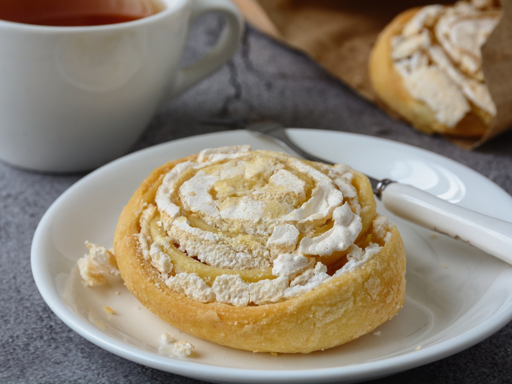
- Depth of the quark swirl pastry located at (261,250) from the viewer?
(a) 30 centimetres (b) 15 centimetres
- (a) 30 centimetres
- How far does the quark swirl pastry located at (261,250) extend at its longest?
(a) 10 centimetres (b) 16 centimetres
- (a) 10 centimetres
